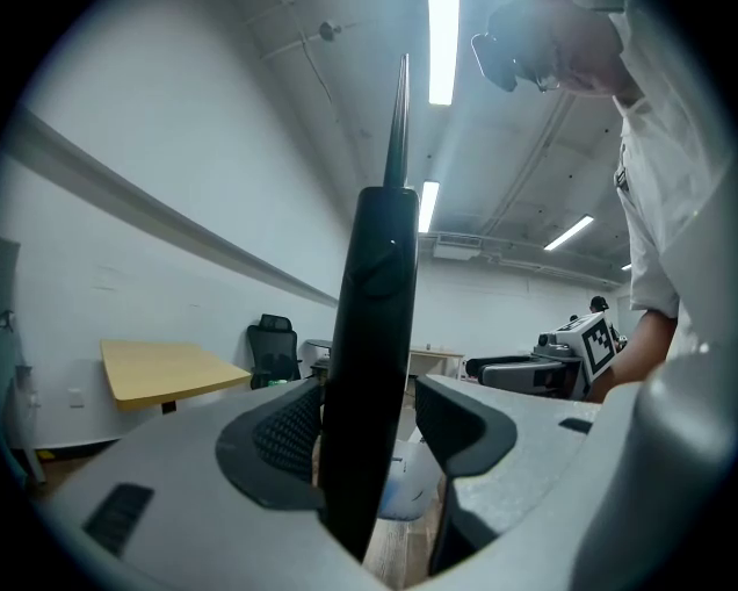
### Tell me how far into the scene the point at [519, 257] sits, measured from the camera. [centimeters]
347.1 centimeters.

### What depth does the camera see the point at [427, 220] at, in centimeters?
266.3 centimeters.

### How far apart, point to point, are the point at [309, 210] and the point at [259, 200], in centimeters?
82.5 centimeters.

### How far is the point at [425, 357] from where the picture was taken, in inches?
150.6 inches.

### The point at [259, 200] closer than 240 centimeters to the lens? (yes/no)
Yes.

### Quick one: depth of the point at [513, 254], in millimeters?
3505 millimeters.

